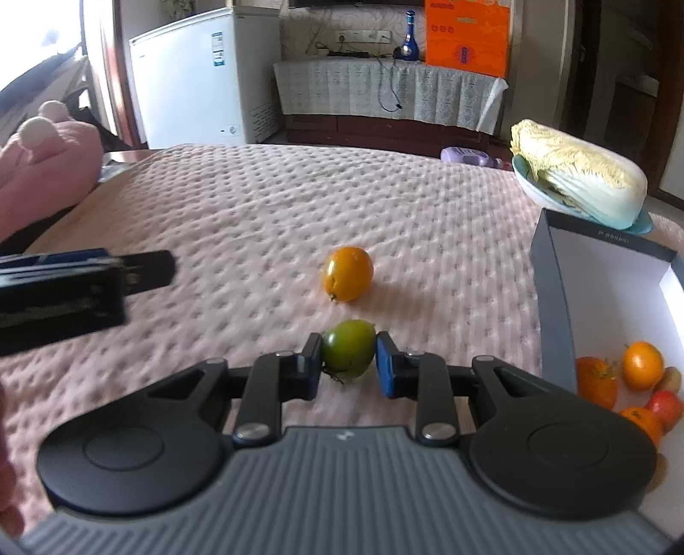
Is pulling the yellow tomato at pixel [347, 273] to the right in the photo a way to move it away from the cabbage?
no
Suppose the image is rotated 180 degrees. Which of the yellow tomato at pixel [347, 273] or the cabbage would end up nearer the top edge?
the yellow tomato
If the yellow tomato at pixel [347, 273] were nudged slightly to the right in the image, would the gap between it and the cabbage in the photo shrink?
yes
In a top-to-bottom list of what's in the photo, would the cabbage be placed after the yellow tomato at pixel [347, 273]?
no
